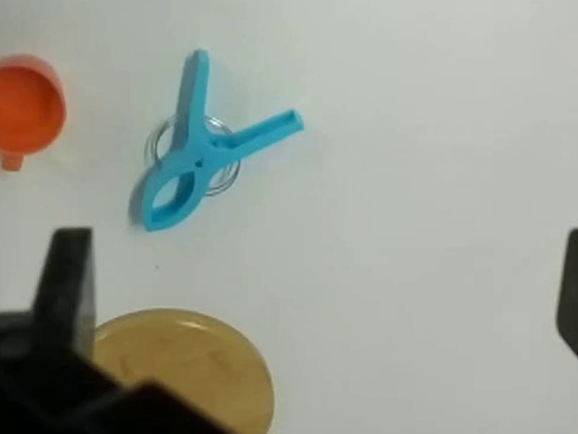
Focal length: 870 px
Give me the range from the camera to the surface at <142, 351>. 61.2 cm
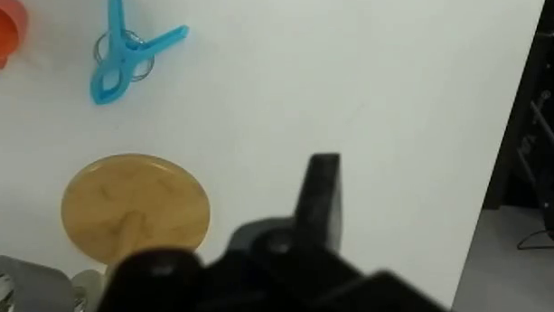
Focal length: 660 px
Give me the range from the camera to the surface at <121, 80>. 70.4 cm
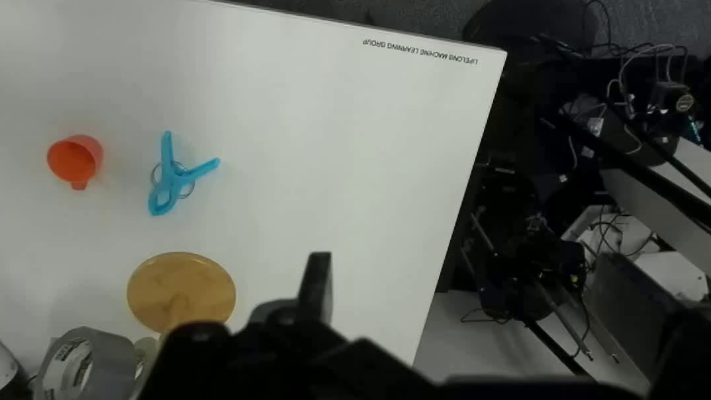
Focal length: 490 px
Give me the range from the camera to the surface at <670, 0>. 137.4 cm
